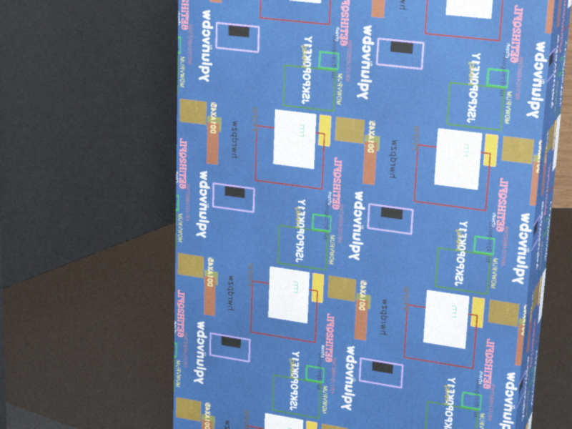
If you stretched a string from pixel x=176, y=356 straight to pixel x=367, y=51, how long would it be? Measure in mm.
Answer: approx. 199 mm
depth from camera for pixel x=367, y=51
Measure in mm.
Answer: approx. 688 mm
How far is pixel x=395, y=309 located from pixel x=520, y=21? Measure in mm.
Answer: approx. 158 mm
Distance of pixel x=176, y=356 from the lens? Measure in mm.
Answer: approx. 770 mm
